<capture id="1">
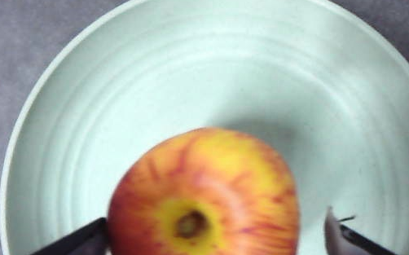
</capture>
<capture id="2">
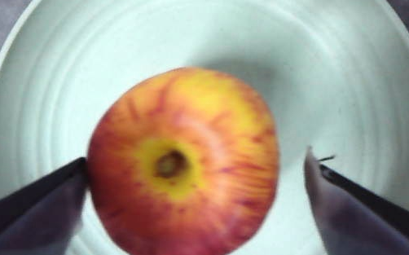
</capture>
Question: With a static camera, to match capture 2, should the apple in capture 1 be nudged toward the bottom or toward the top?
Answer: Toward the top

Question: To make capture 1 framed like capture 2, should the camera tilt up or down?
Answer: Down

